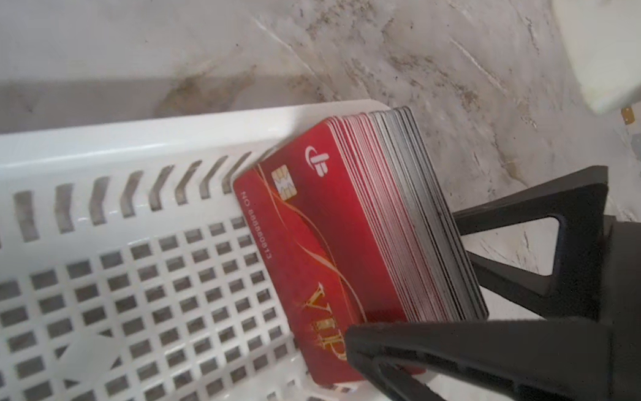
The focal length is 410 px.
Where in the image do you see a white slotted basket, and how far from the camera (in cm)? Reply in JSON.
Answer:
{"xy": [73, 148], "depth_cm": 10.4}

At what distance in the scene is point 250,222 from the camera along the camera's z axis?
0.165 metres

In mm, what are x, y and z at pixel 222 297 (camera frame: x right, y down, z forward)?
(-37, 35, 155)

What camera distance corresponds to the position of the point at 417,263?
14.1cm

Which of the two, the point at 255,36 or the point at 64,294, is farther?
the point at 255,36

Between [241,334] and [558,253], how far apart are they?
0.130m

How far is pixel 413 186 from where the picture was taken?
150mm

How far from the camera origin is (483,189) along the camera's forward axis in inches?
10.83

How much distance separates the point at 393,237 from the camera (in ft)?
0.451

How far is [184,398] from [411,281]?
0.086 metres

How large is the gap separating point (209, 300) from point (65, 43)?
9.9cm

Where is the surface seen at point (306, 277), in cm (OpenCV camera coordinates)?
(-0.5, 2.7, 15.3)

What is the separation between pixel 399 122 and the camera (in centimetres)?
15.5

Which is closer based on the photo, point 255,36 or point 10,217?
point 10,217

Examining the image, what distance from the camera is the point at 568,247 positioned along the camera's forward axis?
0.527ft

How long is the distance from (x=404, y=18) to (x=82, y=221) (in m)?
0.221

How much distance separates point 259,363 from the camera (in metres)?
0.157

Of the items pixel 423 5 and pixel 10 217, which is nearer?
pixel 10 217
